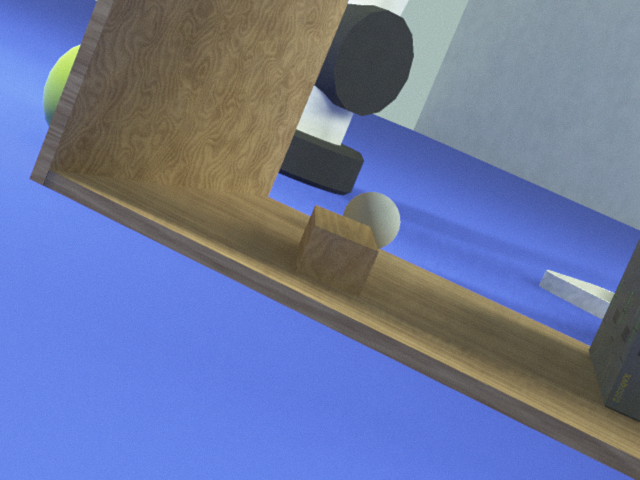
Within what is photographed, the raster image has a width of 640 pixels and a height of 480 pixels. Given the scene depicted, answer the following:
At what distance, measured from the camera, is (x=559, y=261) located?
119.6cm

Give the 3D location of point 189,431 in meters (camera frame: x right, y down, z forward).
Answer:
(-0.028, 0.041, 0.253)

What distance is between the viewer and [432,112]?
19.670 ft

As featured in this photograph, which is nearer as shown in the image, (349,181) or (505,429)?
(505,429)

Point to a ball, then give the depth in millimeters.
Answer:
(375, 216), 592 millimeters

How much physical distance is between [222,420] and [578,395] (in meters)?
0.216

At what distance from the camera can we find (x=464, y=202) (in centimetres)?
153.5

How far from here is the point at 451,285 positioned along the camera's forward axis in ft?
2.004

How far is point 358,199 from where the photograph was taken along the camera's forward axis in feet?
1.965

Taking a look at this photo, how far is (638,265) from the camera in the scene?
52.8 cm

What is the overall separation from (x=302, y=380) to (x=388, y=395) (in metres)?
0.036

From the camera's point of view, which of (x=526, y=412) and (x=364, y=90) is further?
(x=364, y=90)

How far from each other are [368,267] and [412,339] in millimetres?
48

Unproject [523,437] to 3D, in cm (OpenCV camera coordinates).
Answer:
(6.4, 6.2, 37.4)

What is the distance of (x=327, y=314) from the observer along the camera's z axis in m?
0.417

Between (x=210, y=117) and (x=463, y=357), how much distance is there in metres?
0.195

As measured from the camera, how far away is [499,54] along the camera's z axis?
5.678m

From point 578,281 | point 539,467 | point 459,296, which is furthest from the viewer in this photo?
point 578,281
